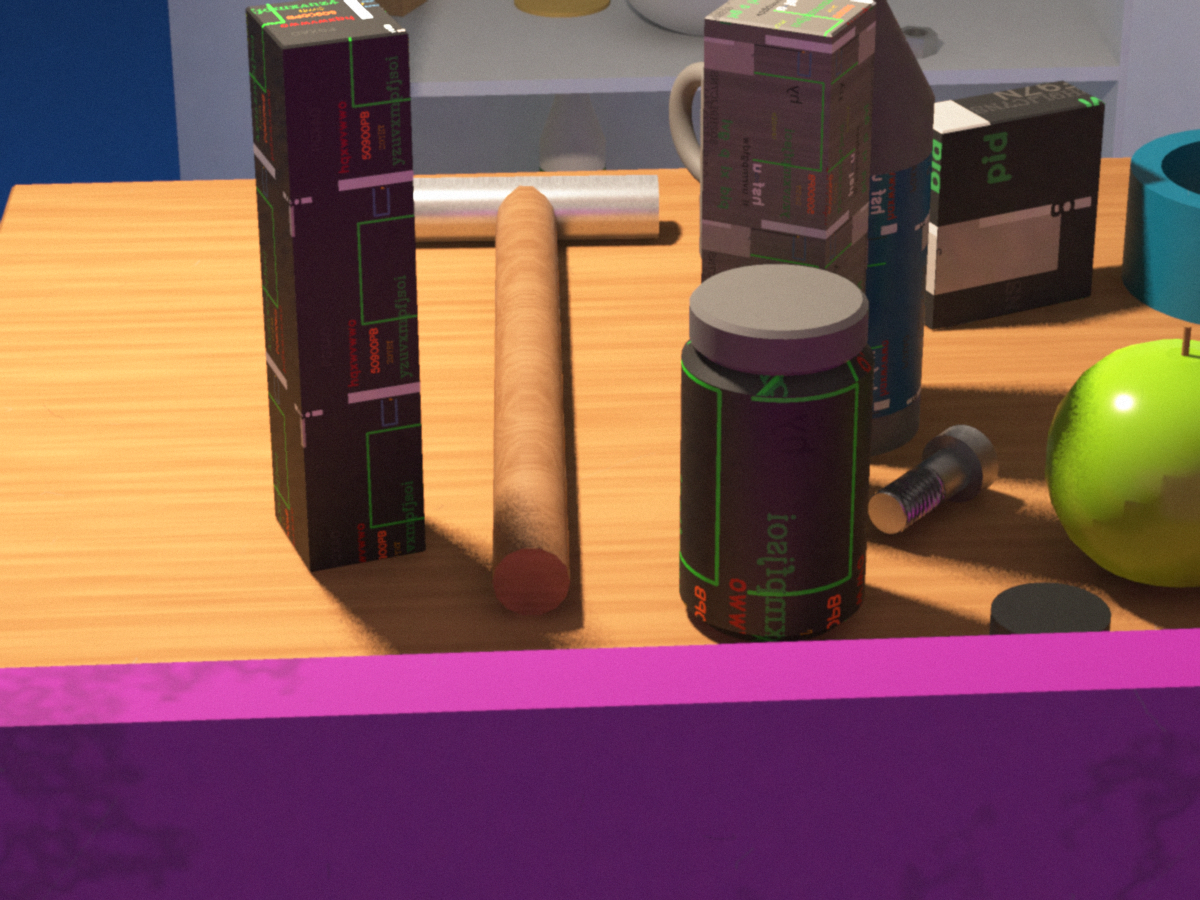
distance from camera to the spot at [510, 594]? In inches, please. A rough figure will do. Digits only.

38

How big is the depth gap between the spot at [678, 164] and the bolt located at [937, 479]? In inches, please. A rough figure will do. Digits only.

71

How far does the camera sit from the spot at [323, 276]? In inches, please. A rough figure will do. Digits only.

37

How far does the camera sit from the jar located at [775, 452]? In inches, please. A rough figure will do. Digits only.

36

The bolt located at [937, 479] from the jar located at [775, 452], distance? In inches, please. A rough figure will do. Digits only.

5

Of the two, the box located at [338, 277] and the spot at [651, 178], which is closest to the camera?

box located at [338, 277]

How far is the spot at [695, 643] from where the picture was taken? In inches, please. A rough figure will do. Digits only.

37

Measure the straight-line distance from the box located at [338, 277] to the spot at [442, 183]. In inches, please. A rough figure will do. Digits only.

12

